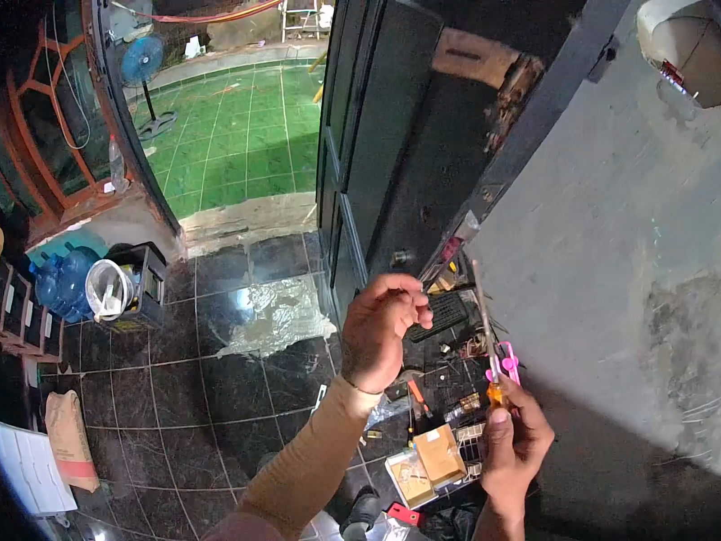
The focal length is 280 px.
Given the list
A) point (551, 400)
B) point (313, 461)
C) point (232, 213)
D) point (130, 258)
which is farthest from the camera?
point (130, 258)

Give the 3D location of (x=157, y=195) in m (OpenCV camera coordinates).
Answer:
(-0.949, -0.343, 1.000)

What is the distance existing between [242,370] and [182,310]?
17.82 inches

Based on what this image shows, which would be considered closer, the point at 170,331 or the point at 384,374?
the point at 384,374

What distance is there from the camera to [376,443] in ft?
3.353

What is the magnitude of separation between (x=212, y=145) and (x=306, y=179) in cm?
85.5

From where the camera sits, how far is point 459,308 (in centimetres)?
137.6

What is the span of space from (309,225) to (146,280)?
926mm

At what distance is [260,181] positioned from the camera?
1.648 m

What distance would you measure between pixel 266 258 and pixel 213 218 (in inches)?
16.71

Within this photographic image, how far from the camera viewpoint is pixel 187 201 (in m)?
1.469

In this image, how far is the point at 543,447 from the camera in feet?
0.581

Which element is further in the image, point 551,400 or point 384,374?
point 551,400

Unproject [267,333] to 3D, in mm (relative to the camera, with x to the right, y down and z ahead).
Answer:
(-425, 285, 1193)

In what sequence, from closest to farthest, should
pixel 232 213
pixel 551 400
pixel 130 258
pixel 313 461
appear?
pixel 313 461 → pixel 551 400 → pixel 232 213 → pixel 130 258

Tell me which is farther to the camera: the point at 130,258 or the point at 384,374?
the point at 130,258

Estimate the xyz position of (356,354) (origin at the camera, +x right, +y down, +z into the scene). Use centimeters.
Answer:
(-0.5, 7.7, 25.0)

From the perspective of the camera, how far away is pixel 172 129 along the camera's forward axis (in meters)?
1.805

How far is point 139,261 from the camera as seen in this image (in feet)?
5.318

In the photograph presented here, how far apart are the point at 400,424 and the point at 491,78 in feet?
4.022

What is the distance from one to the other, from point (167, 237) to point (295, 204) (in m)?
0.764

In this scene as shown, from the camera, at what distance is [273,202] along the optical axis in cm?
153.7

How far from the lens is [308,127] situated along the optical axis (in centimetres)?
191.4
